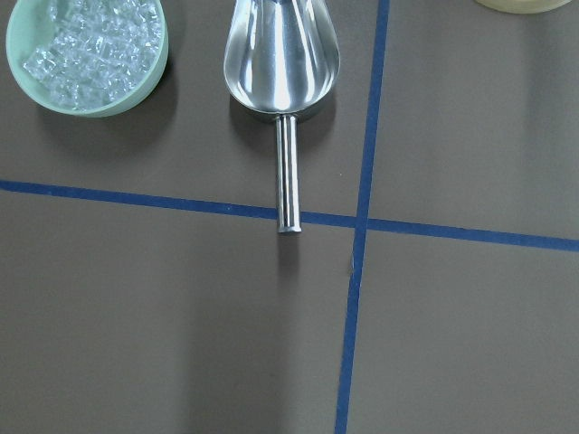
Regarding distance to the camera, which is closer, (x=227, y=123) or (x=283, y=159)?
(x=283, y=159)

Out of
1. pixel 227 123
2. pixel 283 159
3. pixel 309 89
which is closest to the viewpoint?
pixel 283 159

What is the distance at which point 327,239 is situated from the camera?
367 millimetres

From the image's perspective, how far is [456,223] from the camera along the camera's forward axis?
361 millimetres

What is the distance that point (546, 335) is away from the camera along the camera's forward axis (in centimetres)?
34.7

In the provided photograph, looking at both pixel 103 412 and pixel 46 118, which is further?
pixel 46 118

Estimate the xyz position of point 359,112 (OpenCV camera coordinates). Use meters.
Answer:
(0.062, -0.093, 0.376)

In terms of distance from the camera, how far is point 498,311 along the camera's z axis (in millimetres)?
352

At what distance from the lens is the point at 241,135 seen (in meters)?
0.381

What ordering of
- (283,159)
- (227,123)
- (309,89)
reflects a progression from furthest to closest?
1. (227,123)
2. (309,89)
3. (283,159)

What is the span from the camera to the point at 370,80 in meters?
0.378

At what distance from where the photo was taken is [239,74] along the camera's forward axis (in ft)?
1.165

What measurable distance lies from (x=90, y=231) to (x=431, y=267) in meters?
0.305

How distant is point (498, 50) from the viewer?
0.373 m

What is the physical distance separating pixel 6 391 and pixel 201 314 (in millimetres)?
189

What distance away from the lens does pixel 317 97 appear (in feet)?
1.154

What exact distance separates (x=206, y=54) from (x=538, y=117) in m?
0.304

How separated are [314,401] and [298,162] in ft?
0.680

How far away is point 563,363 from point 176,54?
43.3cm

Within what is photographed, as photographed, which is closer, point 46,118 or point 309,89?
point 309,89

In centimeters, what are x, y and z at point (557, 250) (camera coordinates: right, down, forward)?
(22.6, 3.0, 35.3)

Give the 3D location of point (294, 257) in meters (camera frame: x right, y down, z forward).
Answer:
(0.003, 0.037, 0.367)

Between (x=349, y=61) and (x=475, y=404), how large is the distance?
315 mm
